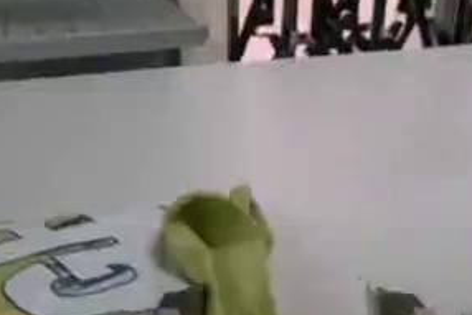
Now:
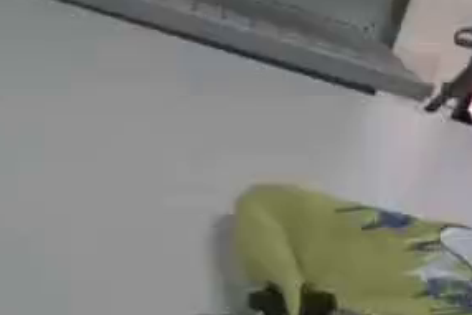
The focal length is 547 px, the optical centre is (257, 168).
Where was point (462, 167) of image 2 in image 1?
[141, 124]
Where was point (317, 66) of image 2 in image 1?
[85, 51]
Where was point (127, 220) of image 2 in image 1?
out of view
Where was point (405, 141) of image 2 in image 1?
[80, 119]
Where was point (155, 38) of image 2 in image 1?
out of view
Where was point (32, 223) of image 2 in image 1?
out of view
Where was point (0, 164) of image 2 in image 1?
out of view
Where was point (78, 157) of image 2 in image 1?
out of view
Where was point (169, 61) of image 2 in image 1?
out of view
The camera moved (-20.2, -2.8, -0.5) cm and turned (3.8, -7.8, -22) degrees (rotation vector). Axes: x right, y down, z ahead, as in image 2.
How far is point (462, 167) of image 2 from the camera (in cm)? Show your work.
In image 1: (141, 124)
Lens distortion: small
With the camera's turn undone = (141, 124) rotated by (-3.8, 7.8, 22) degrees = (233, 135)
Parallax in x = 233 - 462 = -229 px
Pixels from centre = 233 - 257 = -24 px
Depth = (focal length * move right - pixels from centre * move ahead) / parallax = (547 * (-20.2) - (-24) * (-0.5)) / (-229) = (-11049.4 - 12) / (-229) = -11061.4 / (-229) = 48.3 cm
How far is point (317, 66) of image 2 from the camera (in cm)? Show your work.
In image 1: (85, 51)
Lens distortion: small
With the camera's turn undone = (85, 51) rotated by (-3.8, 7.8, 22) degrees = (211, 51)
Parallax in x = 211 - 317 = -106 px
Pixels from centre = 211 - 257 = -46 px
Depth = (focal length * move right - pixels from centre * move ahead) / parallax = (547 * (-20.2) - (-46) * (-0.5)) / (-106) = (-11049.4 - 23) / (-106) = -11072.4 / (-106) = 104.5 cm
